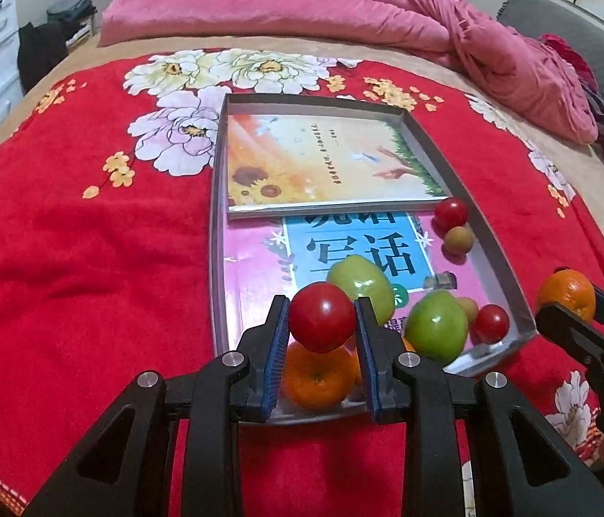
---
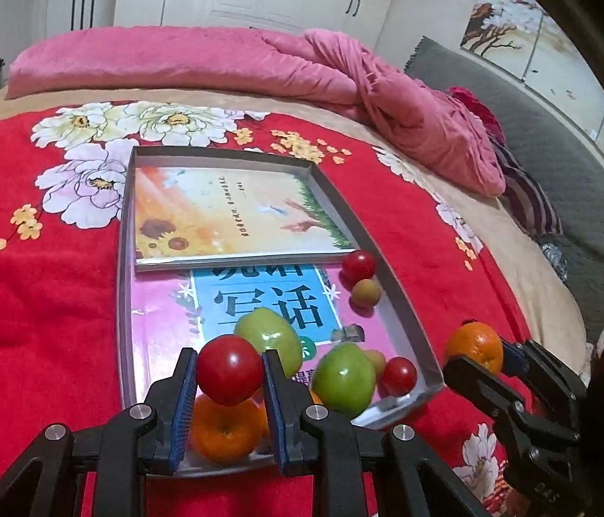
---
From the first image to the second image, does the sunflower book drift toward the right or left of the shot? Left
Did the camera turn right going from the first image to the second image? Yes
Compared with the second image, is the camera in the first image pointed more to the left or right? Left
